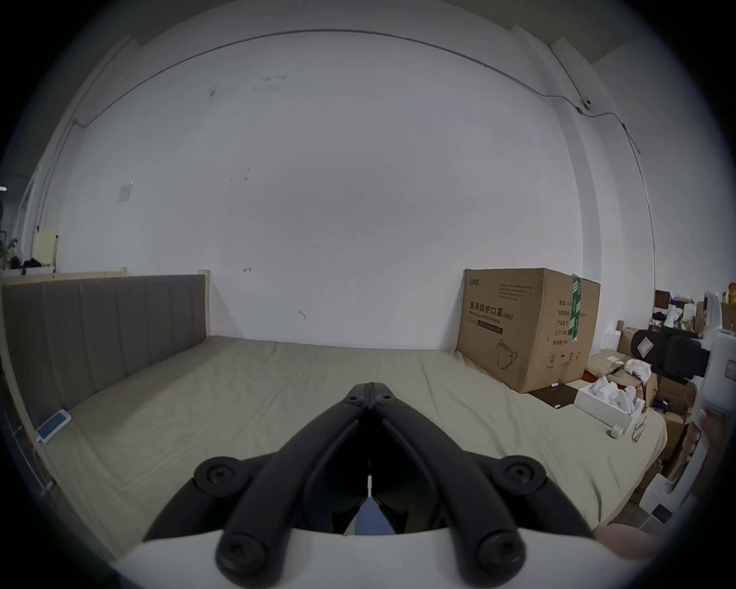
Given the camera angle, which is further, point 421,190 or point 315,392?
point 421,190

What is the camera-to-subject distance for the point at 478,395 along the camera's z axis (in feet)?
2.202

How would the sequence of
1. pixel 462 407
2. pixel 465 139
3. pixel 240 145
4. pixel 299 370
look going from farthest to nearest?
pixel 465 139, pixel 240 145, pixel 299 370, pixel 462 407

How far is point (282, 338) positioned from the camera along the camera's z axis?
1.145 meters

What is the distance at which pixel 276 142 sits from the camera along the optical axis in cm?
103.9

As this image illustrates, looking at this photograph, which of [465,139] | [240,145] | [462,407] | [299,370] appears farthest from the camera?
[465,139]

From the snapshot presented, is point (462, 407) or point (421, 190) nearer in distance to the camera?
point (462, 407)

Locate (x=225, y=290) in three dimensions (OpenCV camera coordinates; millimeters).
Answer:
(-819, -27, 1083)

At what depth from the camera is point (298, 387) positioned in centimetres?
67.6

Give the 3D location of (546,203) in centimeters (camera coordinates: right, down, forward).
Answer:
(143.3, -74.1, 126.7)

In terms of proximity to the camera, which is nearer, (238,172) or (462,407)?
(462,407)

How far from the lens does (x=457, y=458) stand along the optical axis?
0.165ft

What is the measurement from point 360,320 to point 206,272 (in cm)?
94.3

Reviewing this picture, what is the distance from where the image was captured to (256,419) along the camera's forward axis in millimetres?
464

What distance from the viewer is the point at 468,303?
3.884 ft

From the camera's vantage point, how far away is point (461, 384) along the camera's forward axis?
2.539 feet

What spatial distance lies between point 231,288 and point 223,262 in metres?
0.162

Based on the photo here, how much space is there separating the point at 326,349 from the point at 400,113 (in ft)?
5.083

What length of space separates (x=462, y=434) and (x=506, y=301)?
0.633m

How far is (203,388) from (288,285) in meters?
0.699

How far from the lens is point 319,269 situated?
1140 mm

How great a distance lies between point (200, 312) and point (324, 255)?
2.526 ft

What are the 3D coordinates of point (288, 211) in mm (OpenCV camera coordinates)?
(-438, -461, 1091)
